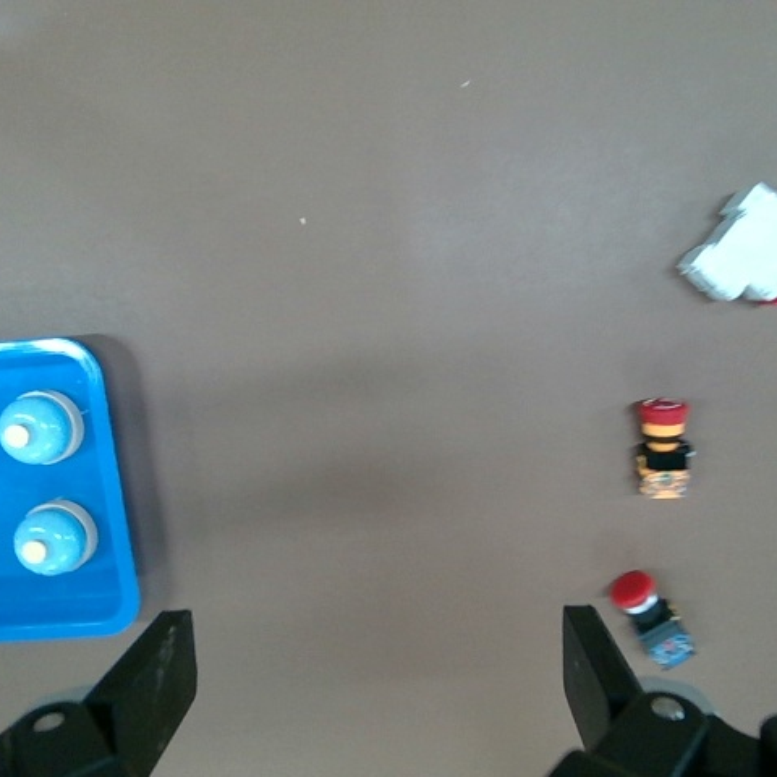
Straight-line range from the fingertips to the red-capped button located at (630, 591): 0.415 m.
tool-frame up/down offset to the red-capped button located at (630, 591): Down 0.148 m.
